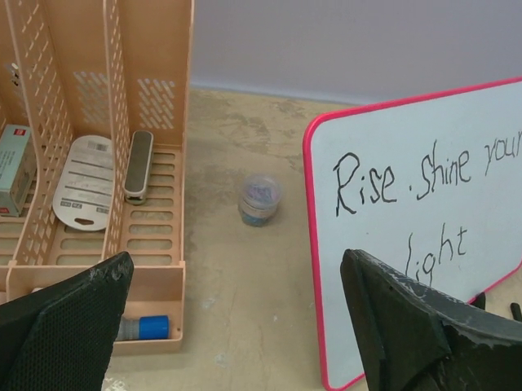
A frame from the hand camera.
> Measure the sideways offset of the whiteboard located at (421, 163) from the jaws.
In the left-right direction, the whiteboard is displaced from the claw by 17.6 cm right.
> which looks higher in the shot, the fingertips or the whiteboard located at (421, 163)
The whiteboard located at (421, 163) is higher in the shot.
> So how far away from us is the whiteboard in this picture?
The distance from the camera to the whiteboard is 36.8 cm.
